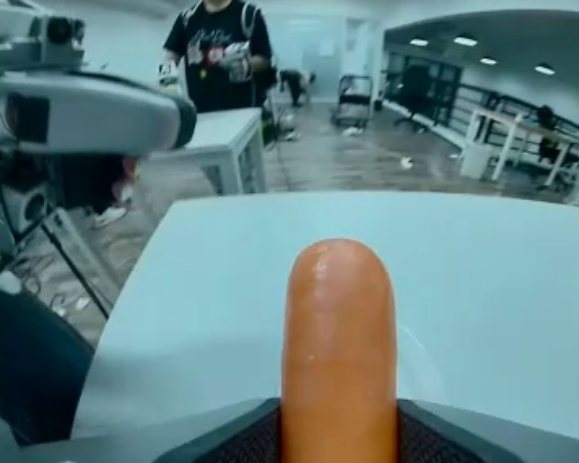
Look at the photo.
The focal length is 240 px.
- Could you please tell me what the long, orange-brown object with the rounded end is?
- It looks like a sausage.
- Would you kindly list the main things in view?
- Sausage, gripper, white tables, robot arm, person, chairs, ceiling lights
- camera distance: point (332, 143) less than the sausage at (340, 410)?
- No.
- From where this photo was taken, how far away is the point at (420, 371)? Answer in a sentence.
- It's about 16.0 cm away.
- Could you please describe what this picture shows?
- A robot's gripper holds up an orange-brown, rounded object over a white table, with a person in a black T-shirt and a large workspace in the background.
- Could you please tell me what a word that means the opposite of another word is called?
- It is called an antonym.
